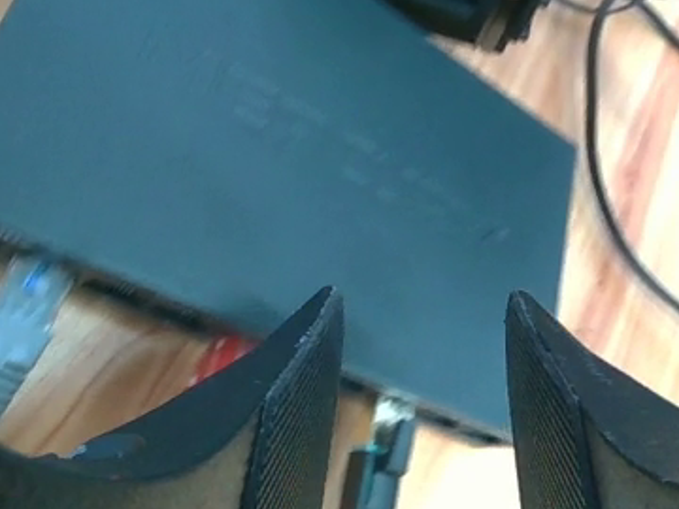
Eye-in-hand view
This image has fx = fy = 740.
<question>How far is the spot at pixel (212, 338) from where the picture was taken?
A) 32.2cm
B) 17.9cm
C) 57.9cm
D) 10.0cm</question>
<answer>B)</answer>
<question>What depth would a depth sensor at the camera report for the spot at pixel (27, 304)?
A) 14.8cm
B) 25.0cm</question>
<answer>A)</answer>
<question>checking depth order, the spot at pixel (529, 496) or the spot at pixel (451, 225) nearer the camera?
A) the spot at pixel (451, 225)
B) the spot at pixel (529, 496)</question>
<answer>B)</answer>
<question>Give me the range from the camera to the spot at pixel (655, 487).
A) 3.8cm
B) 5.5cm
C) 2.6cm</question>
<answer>B)</answer>
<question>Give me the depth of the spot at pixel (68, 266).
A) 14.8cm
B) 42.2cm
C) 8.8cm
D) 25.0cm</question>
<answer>A)</answer>
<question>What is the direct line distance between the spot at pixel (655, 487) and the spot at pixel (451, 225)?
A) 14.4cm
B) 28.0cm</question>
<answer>A)</answer>
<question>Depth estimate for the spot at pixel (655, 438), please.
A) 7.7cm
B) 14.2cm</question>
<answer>A)</answer>
